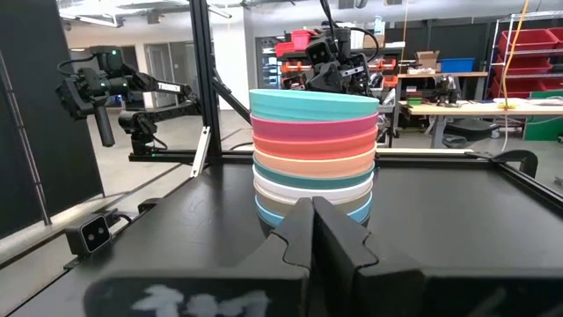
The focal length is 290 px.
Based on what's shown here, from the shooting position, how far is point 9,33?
1874 millimetres

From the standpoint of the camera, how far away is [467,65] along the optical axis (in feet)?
12.178

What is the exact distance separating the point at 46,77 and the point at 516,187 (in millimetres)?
2781

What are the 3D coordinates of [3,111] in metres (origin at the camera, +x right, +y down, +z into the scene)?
(-1.880, -0.332, 1.904)

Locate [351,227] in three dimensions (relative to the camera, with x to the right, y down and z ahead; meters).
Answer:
(0.018, 0.018, 0.078)

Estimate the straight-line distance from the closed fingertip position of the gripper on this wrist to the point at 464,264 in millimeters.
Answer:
365

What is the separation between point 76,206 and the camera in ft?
7.967

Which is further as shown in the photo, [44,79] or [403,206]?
[44,79]

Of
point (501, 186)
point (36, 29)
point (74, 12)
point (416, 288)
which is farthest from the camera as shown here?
point (74, 12)

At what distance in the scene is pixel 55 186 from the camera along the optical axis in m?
2.231

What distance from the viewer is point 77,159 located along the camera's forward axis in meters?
2.381

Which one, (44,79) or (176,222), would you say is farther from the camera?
(44,79)

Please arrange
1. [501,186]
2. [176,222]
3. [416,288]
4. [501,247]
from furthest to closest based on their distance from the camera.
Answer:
[501,186]
[176,222]
[501,247]
[416,288]

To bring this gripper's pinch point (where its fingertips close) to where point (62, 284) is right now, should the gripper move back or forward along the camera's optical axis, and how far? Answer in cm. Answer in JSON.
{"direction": "forward", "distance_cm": 22.8}

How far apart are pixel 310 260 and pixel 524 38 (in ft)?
16.688

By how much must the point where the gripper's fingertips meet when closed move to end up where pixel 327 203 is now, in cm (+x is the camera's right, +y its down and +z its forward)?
(0.4, -0.4, -1.0)

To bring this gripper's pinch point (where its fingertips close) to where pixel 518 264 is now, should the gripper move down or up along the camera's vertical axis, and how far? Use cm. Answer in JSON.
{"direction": "down", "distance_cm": 11.6}

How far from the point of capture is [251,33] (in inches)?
201.45

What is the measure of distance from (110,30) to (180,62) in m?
1.329

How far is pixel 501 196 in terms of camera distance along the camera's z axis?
1.823 feet

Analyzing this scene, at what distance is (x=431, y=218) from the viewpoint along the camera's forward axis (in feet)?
1.601

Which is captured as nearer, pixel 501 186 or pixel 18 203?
pixel 501 186

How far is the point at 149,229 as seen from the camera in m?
0.469

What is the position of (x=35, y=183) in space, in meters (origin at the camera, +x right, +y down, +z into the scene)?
(-1.852, 0.167, 2.109)

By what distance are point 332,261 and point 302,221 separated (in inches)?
0.53

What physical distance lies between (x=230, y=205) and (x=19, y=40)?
2.356 metres

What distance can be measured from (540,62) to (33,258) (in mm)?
5219
